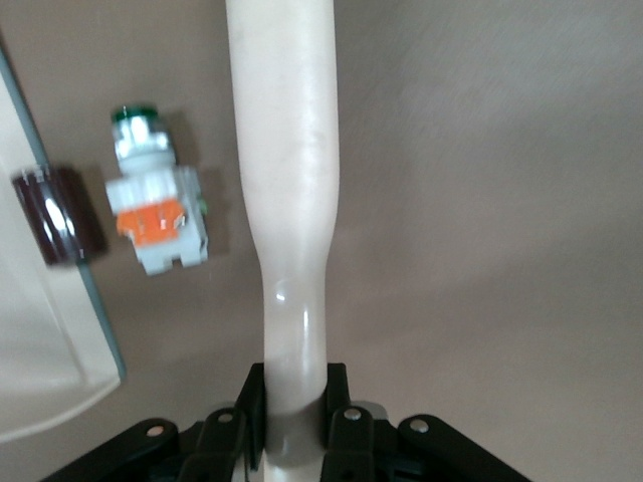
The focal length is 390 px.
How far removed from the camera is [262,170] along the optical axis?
148 mm

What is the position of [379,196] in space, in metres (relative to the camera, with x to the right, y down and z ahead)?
(0.029, -0.024, 0.204)

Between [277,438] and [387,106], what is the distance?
0.524ft

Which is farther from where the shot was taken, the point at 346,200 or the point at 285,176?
the point at 346,200

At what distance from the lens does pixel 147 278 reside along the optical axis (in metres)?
0.216

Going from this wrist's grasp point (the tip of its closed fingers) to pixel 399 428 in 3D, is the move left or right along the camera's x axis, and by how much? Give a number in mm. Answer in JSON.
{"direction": "right", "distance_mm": 33}

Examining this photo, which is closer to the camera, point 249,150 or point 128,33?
point 249,150

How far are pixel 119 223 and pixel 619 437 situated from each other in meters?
0.289

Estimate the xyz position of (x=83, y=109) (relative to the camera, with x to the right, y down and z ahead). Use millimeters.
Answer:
(-123, -68, 197)

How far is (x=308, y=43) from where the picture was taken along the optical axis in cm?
14.4

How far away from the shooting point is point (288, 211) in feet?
0.484

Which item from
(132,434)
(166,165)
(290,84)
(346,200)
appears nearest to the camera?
(132,434)

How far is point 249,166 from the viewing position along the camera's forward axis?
15.1cm

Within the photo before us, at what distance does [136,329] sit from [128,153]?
0.103m

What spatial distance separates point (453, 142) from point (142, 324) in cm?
19.8

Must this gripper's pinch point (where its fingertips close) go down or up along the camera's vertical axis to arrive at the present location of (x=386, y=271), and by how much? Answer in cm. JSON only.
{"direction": "up", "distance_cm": 4.4}

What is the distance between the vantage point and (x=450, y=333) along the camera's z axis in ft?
0.701

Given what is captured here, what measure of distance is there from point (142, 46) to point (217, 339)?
0.160 metres

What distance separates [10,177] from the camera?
7.66 inches

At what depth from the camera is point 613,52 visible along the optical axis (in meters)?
0.183

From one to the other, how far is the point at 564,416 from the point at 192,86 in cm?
26.9

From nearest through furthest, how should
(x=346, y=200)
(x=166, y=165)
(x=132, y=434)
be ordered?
(x=132, y=434) → (x=166, y=165) → (x=346, y=200)

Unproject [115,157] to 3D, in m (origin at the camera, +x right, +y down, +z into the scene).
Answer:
(-0.108, -0.044, 0.200)

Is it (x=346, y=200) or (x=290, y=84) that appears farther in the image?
(x=346, y=200)

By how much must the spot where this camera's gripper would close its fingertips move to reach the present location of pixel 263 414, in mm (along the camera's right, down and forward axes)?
(-11, 3, -23)

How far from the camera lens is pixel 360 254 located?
211 mm

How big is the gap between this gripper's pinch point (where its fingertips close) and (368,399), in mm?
77
